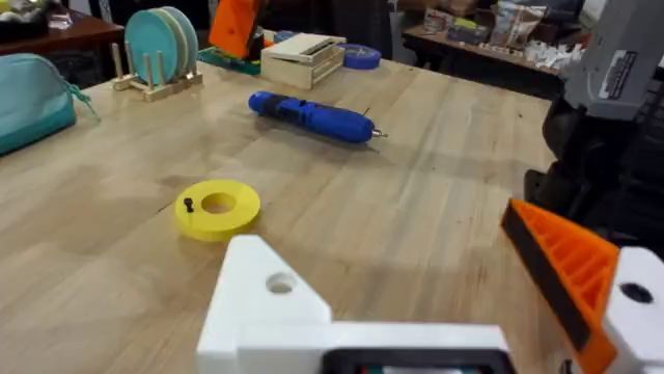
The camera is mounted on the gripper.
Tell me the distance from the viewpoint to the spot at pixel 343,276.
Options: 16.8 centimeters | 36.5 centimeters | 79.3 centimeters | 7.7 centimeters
36.5 centimeters
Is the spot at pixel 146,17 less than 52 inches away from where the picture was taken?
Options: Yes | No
Yes
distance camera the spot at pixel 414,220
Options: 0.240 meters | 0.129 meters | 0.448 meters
0.448 meters
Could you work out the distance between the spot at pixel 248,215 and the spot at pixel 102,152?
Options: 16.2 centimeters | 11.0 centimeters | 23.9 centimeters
23.9 centimeters
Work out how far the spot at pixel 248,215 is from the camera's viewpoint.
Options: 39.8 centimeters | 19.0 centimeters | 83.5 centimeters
39.8 centimeters
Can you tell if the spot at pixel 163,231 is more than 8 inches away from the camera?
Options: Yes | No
Yes
